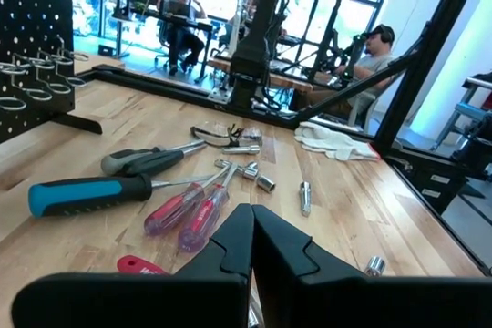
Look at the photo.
Query: Starting from the middle of the photo, should the arm slide left or right to avoid the handle at pixel column 73, row 196?
Result: right
Query: If air were blown at the handle at pixel column 73, row 196 from the outside inward toward the photo's middle, which way would the handle at pixel column 73, row 196 be pushed, right or left?
Result: right
